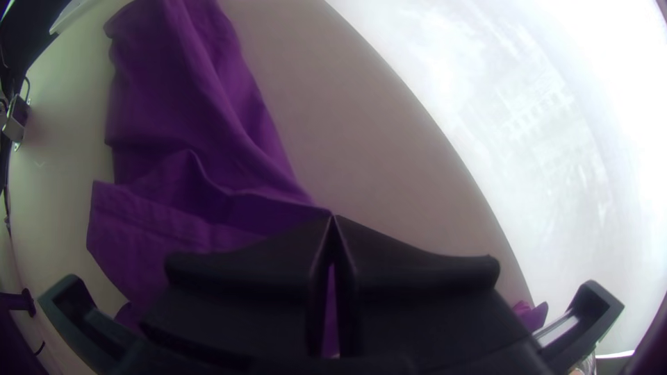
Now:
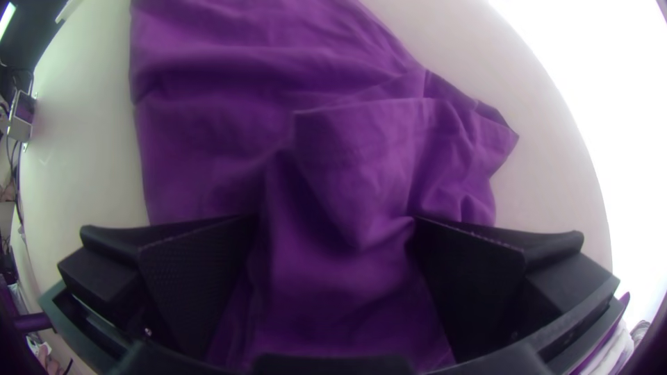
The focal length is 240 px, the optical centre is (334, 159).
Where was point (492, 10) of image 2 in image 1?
[387, 73]
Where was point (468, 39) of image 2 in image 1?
[352, 102]
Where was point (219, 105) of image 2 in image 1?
[180, 149]
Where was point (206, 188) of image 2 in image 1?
[171, 193]
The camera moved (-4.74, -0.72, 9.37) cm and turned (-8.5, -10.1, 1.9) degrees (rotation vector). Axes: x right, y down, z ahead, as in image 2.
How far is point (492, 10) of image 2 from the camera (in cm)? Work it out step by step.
In image 1: (387, 73)
Lens distortion: too large to triangulate
Estimated depth ≈ 16.9 cm
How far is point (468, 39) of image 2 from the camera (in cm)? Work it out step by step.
In image 1: (352, 102)
Lens distortion: too large to triangulate
Estimated depth ≈ 15.7 cm
